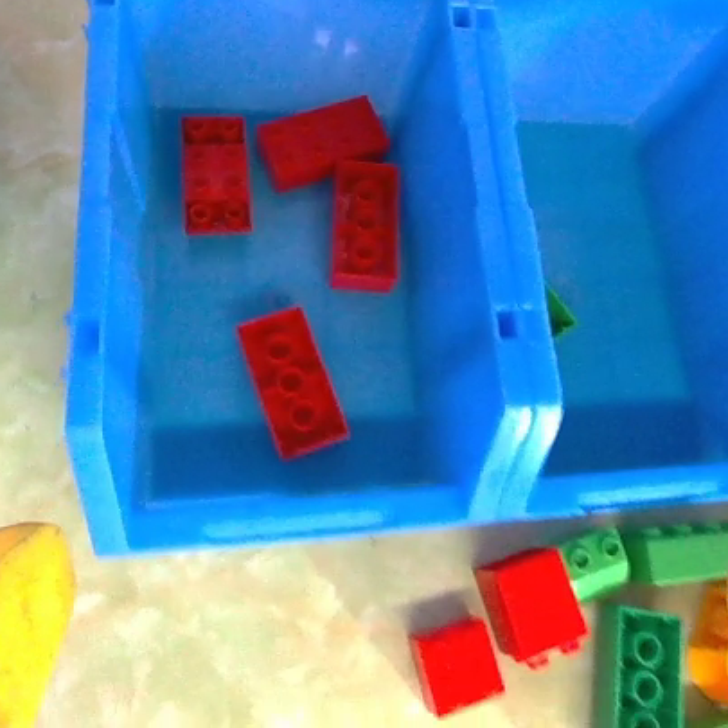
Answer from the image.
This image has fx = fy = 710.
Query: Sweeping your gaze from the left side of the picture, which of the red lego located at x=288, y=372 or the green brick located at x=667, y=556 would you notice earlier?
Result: the red lego
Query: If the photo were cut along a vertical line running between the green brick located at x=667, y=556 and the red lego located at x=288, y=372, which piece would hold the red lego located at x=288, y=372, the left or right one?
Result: left
